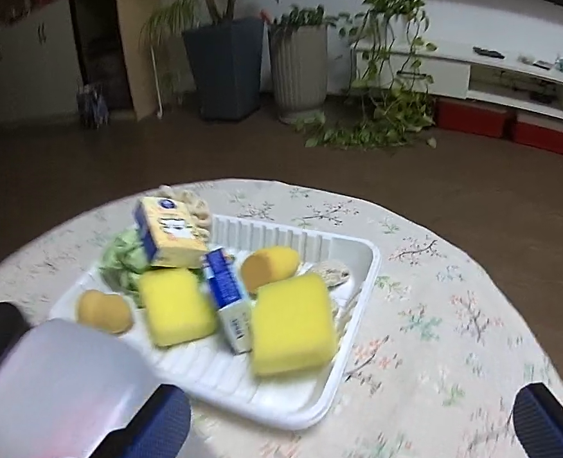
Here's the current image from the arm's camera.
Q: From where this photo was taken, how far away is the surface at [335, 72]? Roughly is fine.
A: 193 cm
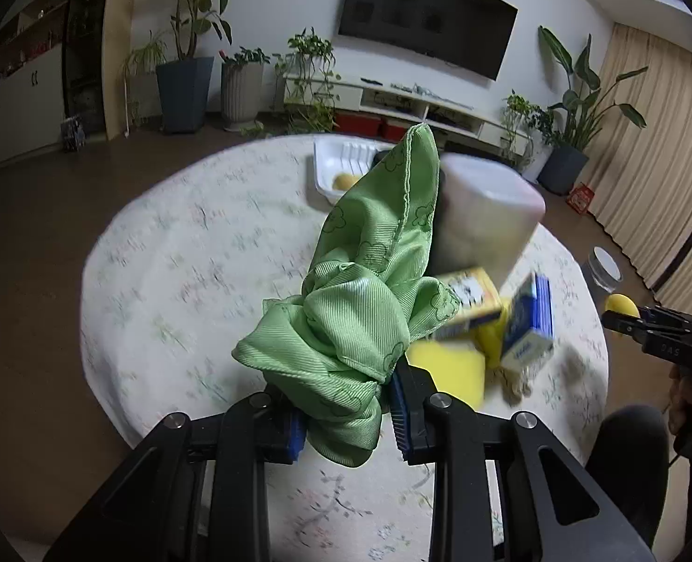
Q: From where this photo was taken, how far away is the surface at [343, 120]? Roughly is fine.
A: 183 cm
